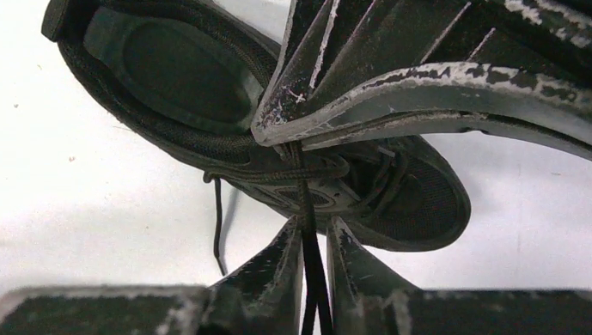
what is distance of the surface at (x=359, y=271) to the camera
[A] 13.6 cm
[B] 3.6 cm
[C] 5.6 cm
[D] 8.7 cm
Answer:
D
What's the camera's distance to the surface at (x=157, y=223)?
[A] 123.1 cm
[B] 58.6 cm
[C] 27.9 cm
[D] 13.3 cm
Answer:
C
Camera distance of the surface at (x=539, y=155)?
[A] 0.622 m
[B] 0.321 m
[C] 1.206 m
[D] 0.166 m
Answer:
B
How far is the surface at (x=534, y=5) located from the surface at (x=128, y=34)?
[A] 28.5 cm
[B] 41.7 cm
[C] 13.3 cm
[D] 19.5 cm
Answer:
D
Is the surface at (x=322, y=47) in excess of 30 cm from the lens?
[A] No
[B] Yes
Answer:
A
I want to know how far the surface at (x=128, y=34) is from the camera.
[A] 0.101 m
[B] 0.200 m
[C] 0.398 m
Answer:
B
